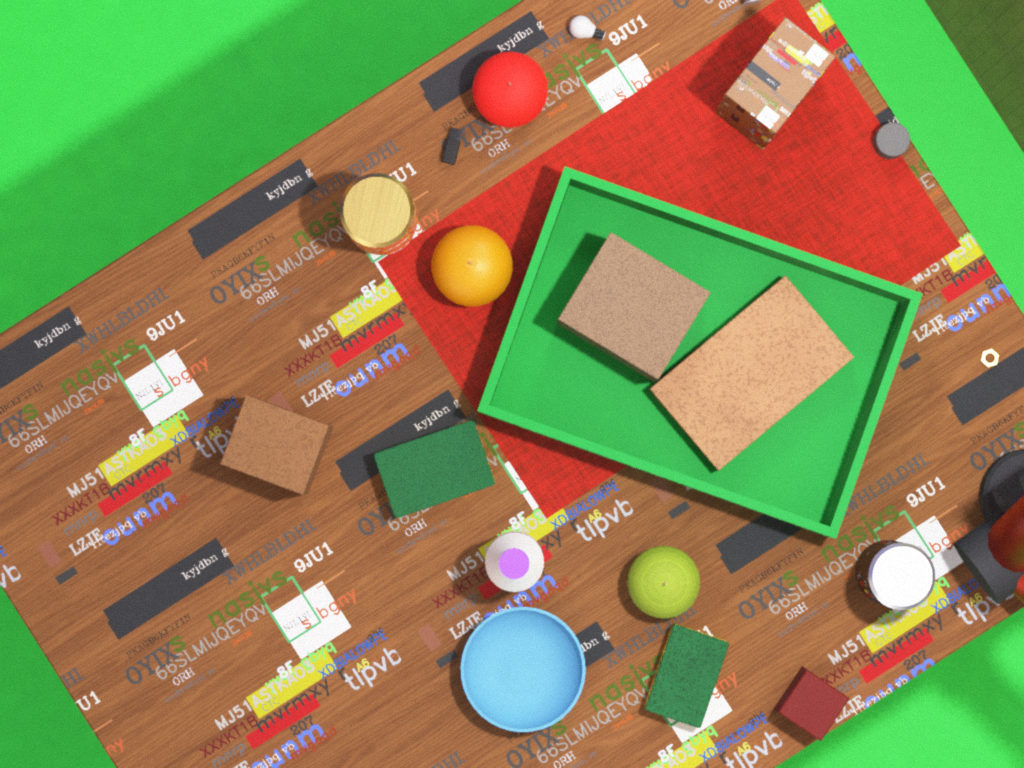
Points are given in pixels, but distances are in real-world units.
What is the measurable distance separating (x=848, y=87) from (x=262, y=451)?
27.82 inches

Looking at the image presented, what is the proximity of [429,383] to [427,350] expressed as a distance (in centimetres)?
3.4

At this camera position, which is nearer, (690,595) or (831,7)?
(690,595)

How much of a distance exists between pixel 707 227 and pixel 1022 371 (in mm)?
363

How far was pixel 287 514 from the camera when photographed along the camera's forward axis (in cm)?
300.1

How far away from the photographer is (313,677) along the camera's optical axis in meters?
2.997

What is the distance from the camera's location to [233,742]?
2.995m

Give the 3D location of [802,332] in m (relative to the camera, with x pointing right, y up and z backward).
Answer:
(0.294, 0.052, -2.970)

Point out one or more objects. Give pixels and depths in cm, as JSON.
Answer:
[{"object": "box", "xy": [276, 445], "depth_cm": 292.8}]

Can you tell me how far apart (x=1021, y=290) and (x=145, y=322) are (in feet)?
4.033

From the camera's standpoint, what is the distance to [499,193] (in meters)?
3.010

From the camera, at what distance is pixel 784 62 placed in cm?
286.1

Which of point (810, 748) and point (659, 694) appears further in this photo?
point (810, 748)

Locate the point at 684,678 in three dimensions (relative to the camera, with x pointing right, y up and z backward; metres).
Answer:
(0.175, -0.298, -2.966)

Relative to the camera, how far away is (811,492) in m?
2.997

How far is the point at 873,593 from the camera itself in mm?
2880

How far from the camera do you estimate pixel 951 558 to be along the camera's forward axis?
9.837ft
